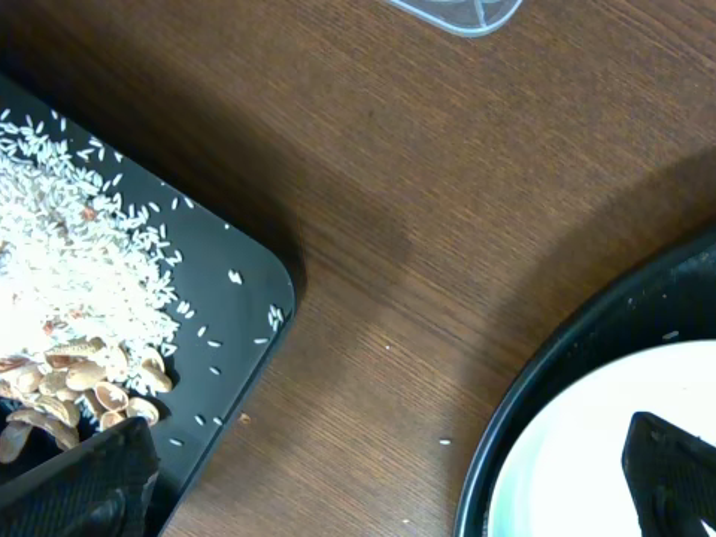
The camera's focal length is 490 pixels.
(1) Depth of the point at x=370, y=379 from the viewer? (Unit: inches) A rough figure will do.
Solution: roughly 10 in
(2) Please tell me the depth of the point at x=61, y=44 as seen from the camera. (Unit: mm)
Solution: roughly 252 mm
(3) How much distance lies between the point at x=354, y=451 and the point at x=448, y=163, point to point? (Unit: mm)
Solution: roughly 154 mm
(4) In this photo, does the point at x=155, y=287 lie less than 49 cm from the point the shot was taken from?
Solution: yes
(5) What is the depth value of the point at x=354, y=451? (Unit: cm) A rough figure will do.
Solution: roughly 25 cm
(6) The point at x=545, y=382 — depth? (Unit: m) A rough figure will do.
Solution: roughly 0.22 m
